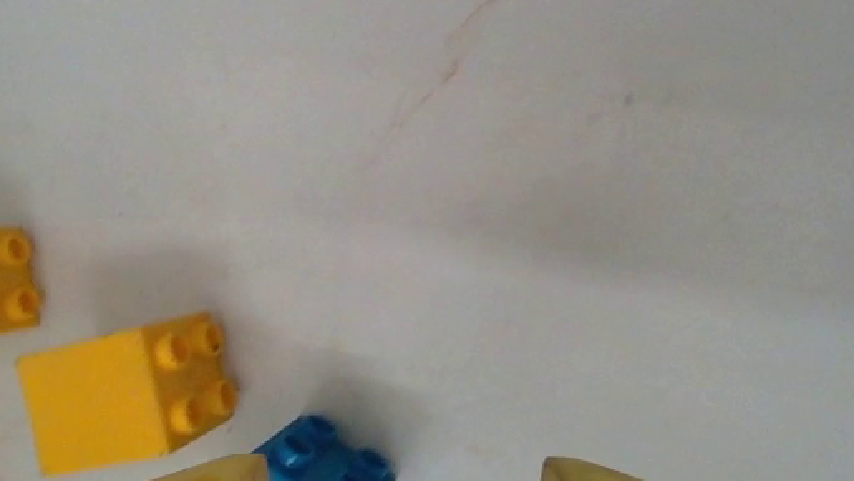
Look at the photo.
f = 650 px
Question: Is a finger opening of 7.5 cm too small for the yellow brick at 131,395? Reply YES or NO.
Answer: NO

Question: Which horizontal direction should the yellow brick at 131,395 be moved so that it is in the centre of the image, not off to one side?
Answer: right

